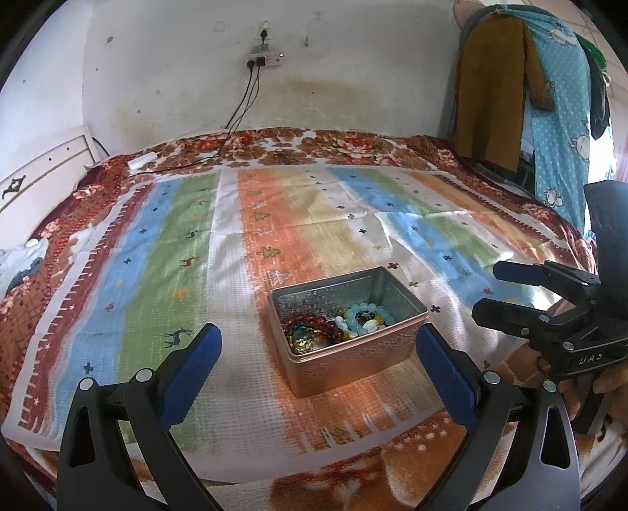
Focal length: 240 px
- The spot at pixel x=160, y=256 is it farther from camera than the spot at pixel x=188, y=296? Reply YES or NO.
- YES
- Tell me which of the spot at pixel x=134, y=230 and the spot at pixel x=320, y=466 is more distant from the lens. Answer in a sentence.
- Of the pair the spot at pixel x=134, y=230 and the spot at pixel x=320, y=466, the one farther out is the spot at pixel x=134, y=230.
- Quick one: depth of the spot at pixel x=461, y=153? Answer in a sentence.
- The distance from the camera to the spot at pixel x=461, y=153 is 109.2 cm.
